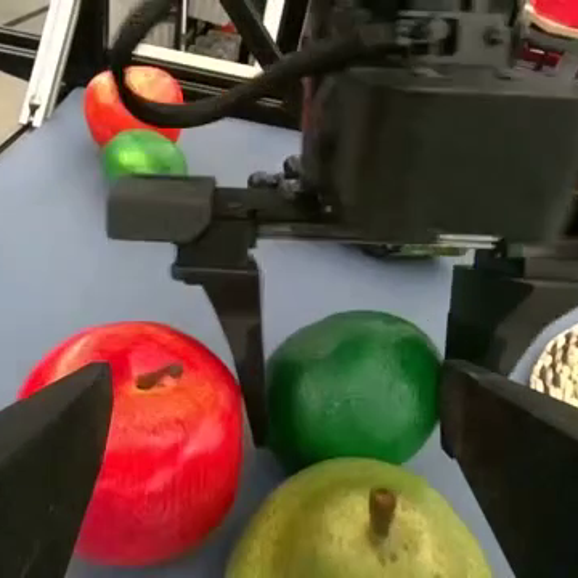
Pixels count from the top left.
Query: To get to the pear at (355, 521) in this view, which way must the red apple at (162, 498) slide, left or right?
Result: right
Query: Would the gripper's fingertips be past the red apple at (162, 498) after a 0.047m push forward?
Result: yep
